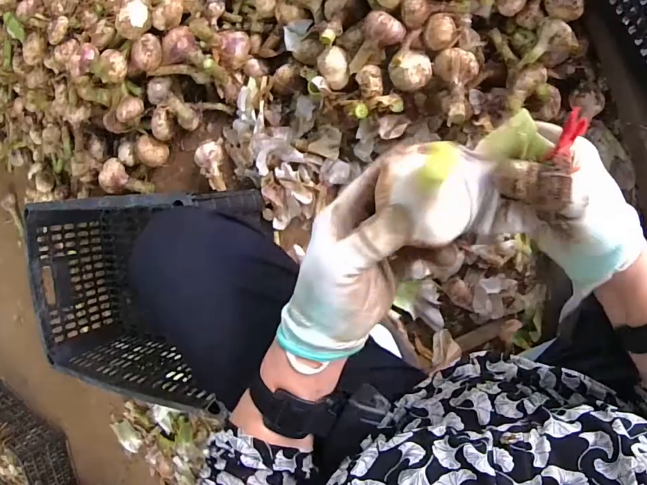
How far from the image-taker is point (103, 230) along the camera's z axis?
0.828m

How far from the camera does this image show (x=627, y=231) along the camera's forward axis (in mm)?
221

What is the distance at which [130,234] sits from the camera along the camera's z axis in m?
0.831

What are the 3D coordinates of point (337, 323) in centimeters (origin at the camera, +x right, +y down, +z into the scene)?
(0.8, 5.2, 27.7)

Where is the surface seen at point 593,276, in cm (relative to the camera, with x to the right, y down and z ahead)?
(17.6, 2.7, 24.3)

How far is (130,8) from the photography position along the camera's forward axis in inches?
22.17

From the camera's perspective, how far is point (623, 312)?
246 millimetres

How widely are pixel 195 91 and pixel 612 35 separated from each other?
708 millimetres

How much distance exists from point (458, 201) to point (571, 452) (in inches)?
6.84

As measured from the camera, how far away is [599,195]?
21.7cm

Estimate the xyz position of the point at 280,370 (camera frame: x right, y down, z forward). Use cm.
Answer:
(-3.3, 9.0, 29.3)

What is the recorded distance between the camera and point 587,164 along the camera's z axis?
0.228m

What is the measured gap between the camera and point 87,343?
0.797 metres

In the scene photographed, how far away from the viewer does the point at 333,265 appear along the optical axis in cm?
25.8
